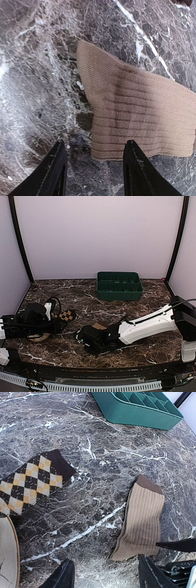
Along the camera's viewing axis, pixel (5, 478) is 21.0 cm out.
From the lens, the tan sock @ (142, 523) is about 25.1 cm away.
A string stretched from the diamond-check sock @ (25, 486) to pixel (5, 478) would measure 4.3 cm.
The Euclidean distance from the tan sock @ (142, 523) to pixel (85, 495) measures 11.8 cm.
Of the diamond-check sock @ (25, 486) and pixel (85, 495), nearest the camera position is the diamond-check sock @ (25, 486).
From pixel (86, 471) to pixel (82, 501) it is 6.3 cm.
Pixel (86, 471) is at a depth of 27.2 cm.
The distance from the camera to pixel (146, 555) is 23.6 cm.
